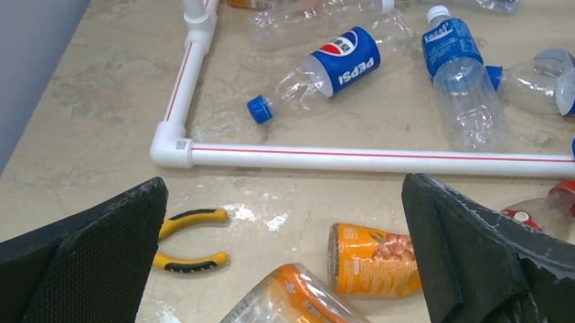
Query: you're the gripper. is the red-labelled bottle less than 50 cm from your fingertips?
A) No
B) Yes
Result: B
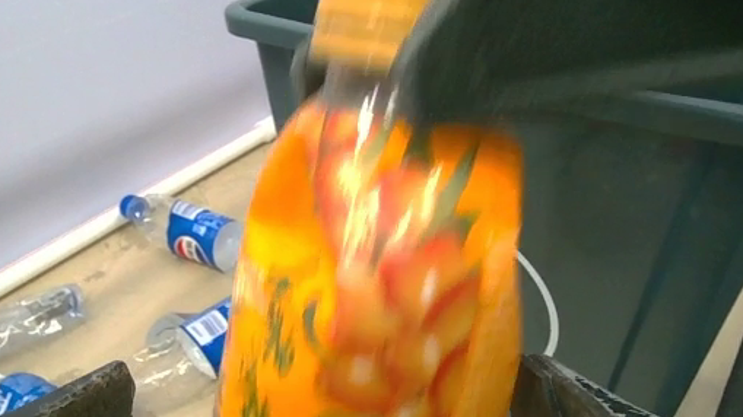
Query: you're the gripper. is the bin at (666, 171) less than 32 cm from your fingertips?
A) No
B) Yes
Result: B
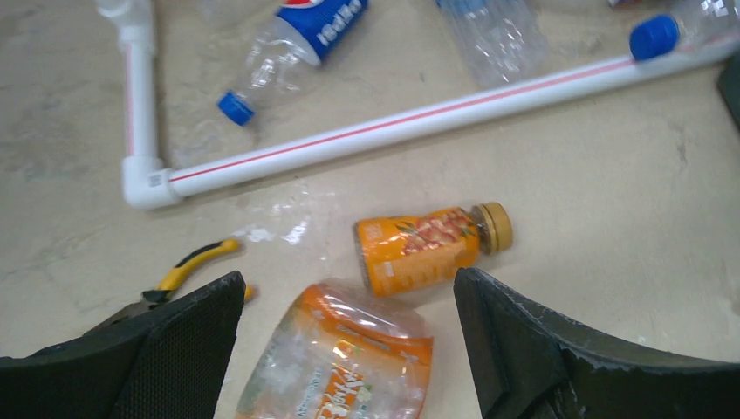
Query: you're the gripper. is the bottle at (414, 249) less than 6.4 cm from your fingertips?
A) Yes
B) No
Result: B
